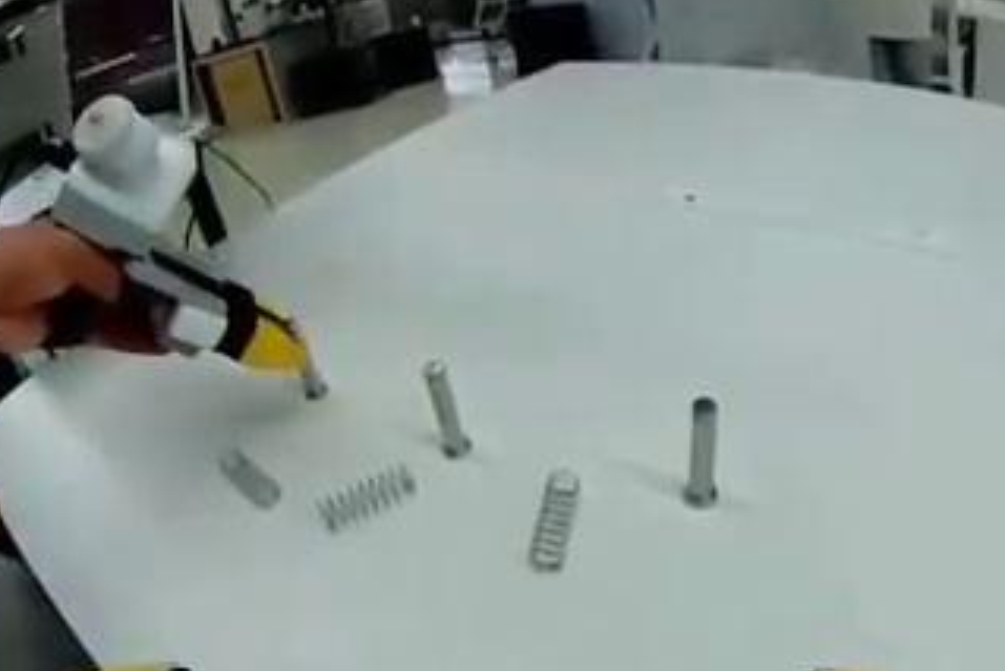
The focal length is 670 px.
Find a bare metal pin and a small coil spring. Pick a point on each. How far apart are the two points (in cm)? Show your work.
Bare metal pin: pixel (439, 370), depth: about 33.7 cm
Small coil spring: pixel (389, 486), depth: about 35.9 cm
Offset across the image: about 6.9 cm
Depth offset = 35.9 - 33.7 = 2.2 cm
Total distance = sqrt(offset across the image^2 + depth offset^2) = sqrt(6.9^2 + 2.2^2) = 7.2 cm
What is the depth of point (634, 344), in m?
0.419
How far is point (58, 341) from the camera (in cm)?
32.3
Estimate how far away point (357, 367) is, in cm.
46.2
